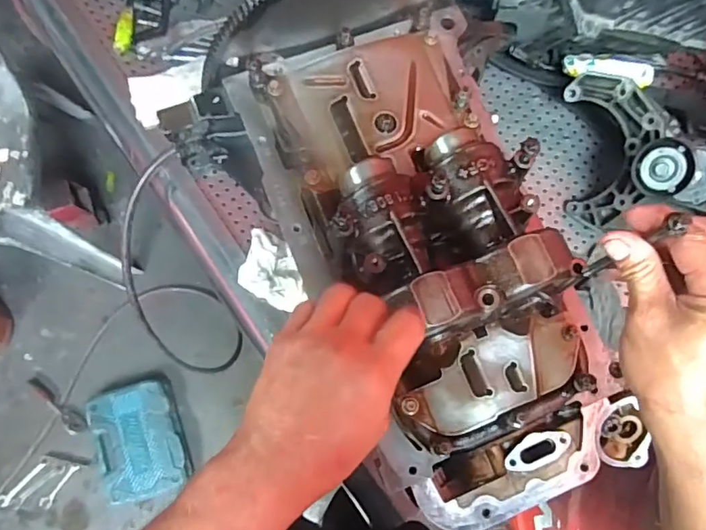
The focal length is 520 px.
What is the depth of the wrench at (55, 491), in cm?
131.2
